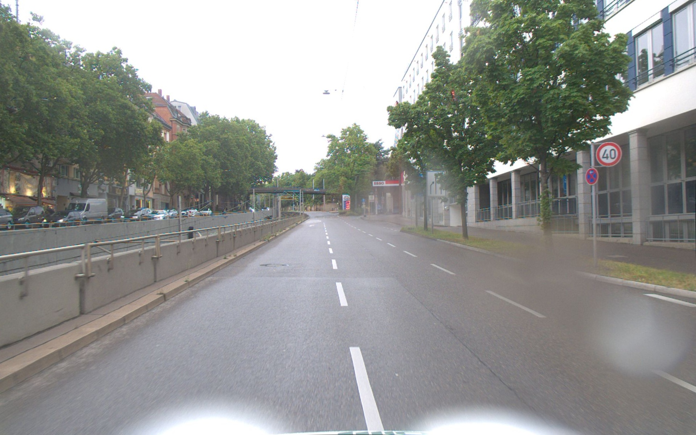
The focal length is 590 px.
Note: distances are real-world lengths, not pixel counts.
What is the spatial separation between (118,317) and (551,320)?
239 inches

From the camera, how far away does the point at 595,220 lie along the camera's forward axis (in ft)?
90.9

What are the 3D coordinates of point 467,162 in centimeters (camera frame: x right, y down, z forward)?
(587, -254, 3011)

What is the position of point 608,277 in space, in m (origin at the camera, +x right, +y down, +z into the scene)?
(5.88, 1.40, 13.50)

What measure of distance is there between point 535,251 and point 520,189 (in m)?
23.8

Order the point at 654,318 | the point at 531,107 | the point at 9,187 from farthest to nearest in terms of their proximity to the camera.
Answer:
the point at 9,187 > the point at 531,107 > the point at 654,318

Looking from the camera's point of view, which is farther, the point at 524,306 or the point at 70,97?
the point at 70,97

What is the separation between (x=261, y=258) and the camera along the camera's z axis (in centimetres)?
1940

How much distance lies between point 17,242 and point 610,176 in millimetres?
27560

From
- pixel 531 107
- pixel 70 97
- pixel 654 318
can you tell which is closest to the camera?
pixel 654 318

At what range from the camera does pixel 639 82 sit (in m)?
23.4

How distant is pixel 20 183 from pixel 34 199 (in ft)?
10.2

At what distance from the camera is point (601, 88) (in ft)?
58.2

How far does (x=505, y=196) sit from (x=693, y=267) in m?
34.9

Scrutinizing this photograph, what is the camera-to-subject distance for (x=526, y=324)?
8.30 m

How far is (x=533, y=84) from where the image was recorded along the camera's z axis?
56.7 feet

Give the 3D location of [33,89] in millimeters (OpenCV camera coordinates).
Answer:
(-25039, -9277, 45717)

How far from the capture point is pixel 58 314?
7035mm

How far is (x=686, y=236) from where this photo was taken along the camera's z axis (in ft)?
77.8

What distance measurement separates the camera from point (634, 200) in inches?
935

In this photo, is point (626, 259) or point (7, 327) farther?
point (626, 259)

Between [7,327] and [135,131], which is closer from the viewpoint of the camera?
[7,327]

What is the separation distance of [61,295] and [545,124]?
14477mm
